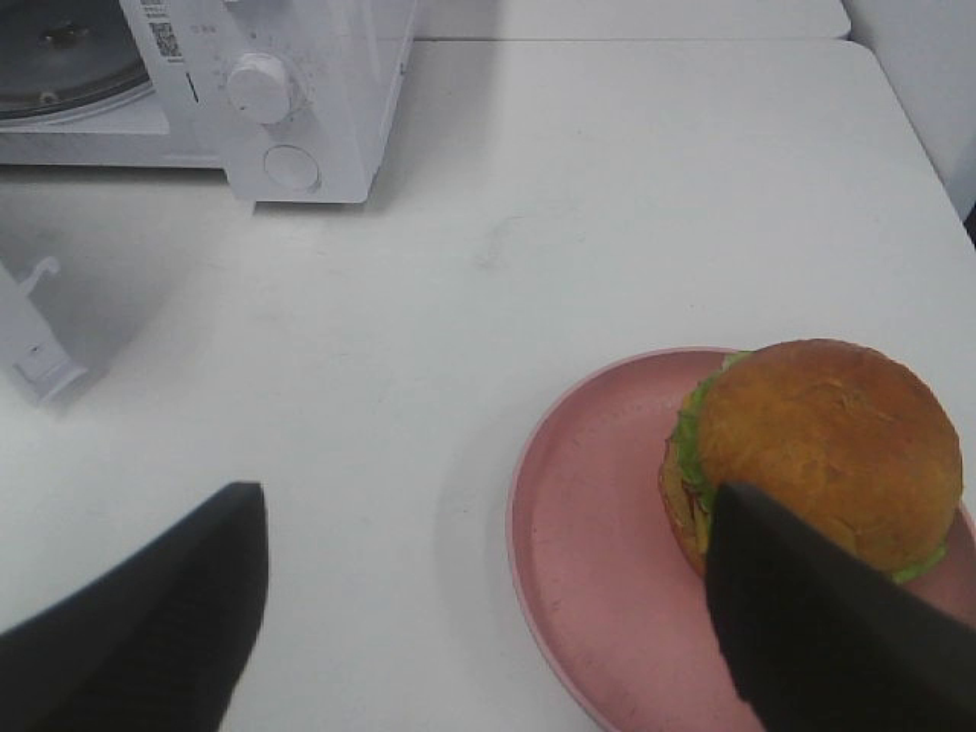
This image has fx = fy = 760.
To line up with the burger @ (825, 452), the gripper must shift right.
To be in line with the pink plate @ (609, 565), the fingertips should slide 6.2 cm right.
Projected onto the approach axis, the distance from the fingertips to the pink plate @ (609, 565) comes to 20.2 cm.
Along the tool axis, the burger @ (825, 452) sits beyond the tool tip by 15.5 cm.
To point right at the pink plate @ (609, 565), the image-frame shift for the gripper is down.
